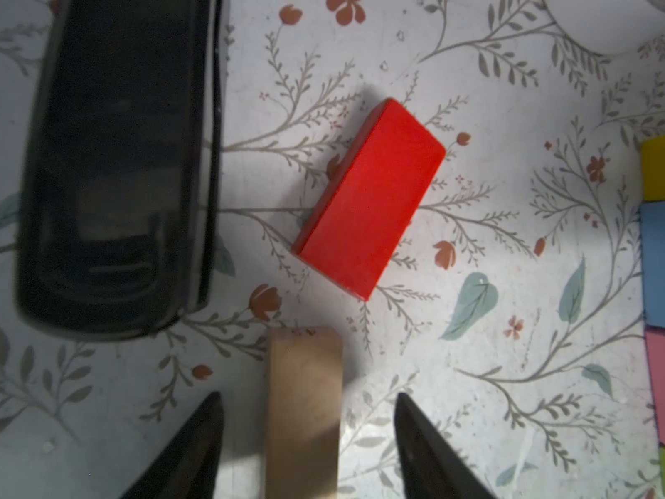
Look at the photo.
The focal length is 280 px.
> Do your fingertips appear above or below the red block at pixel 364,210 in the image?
Below.
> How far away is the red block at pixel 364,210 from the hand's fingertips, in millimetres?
65
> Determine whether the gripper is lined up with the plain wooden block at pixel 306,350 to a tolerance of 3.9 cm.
Yes.
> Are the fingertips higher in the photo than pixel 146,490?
Yes.
